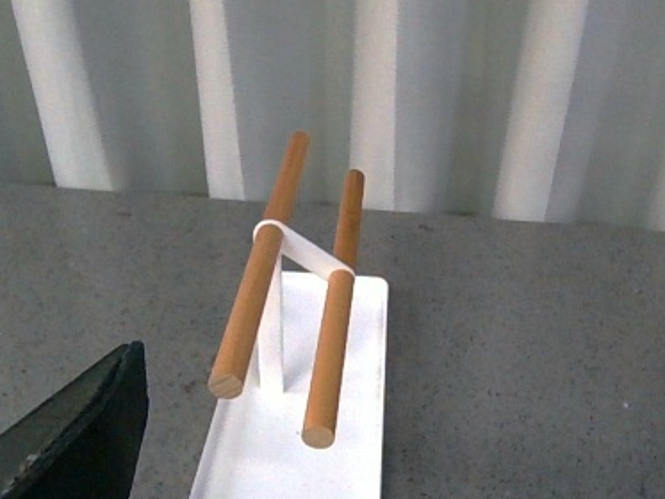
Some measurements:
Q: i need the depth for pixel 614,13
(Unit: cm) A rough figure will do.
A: Close to 56 cm.
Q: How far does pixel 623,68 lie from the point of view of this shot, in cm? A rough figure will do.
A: The depth is 60 cm.
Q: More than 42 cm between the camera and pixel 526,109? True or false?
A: True.
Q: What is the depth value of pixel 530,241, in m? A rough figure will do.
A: I'd estimate 0.65 m.
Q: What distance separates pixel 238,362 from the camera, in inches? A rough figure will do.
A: Maybe 12 in.
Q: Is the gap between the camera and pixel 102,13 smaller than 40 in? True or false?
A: True.
